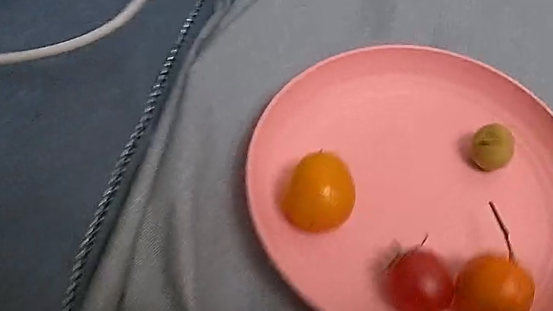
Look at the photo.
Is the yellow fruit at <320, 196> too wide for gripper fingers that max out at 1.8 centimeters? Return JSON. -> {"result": true}
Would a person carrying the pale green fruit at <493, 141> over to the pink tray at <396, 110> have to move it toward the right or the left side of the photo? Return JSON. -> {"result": "left"}
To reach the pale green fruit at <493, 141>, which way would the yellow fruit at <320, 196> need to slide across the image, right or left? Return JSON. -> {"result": "right"}
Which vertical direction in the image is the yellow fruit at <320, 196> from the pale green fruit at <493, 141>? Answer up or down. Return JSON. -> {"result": "down"}
